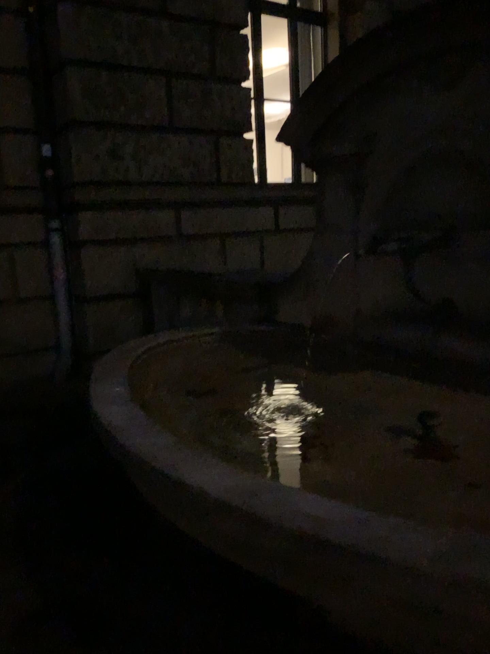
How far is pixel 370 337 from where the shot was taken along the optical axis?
2.79 m

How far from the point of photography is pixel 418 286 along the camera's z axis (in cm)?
259

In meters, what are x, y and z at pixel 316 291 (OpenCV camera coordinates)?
(0.41, -0.16, 3.08)

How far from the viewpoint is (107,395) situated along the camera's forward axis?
205cm

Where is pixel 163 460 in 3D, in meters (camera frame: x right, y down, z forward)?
(-0.23, 0.39, 1.53)

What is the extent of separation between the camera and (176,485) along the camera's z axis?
1.53m

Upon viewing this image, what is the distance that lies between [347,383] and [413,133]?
130 centimetres

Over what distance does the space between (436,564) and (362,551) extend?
0.47ft

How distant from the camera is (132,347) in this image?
2.92 metres

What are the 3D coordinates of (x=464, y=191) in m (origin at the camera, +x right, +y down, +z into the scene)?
(0.95, -0.55, 2.35)

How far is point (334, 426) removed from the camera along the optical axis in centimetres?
305

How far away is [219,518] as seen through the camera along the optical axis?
1399 mm

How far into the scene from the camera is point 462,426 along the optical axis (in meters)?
2.54

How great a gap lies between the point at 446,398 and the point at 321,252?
100cm

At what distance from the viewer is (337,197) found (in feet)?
9.25

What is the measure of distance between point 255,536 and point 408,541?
1.24 ft

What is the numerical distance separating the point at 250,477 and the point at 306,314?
185cm
